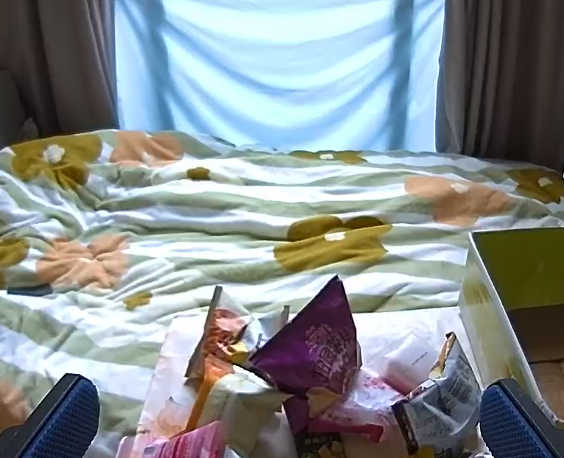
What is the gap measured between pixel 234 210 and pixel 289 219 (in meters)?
0.148

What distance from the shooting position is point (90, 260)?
1.078 m

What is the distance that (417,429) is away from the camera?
36.4 cm

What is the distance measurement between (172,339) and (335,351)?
9.53 inches

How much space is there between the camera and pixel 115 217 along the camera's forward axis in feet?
3.952

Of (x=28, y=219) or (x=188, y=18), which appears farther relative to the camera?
(x=188, y=18)

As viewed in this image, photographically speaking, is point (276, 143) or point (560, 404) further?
point (276, 143)

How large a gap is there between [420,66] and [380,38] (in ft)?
0.619

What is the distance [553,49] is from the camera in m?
1.353

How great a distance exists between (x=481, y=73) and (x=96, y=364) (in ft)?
4.790

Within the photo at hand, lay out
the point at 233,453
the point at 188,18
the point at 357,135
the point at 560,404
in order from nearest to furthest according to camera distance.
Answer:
1. the point at 233,453
2. the point at 560,404
3. the point at 188,18
4. the point at 357,135

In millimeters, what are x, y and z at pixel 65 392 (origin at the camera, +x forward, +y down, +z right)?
(96, 39, -53)

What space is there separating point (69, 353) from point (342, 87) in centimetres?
133.6

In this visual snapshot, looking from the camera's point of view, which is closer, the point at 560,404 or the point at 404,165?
the point at 560,404

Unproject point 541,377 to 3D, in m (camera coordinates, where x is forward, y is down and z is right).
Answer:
(0.476, 0.180, 0.321)

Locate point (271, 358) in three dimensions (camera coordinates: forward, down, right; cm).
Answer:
(41.8, 12.1, -1.0)

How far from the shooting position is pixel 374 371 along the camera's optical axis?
51.2 centimetres

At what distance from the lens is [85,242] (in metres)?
1.132

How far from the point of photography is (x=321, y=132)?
1.762m

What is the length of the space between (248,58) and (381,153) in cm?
61.3

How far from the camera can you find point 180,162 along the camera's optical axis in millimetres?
1384

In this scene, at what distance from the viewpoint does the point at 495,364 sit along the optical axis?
0.433 metres

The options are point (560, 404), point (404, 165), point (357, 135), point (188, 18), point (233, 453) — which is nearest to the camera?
point (233, 453)
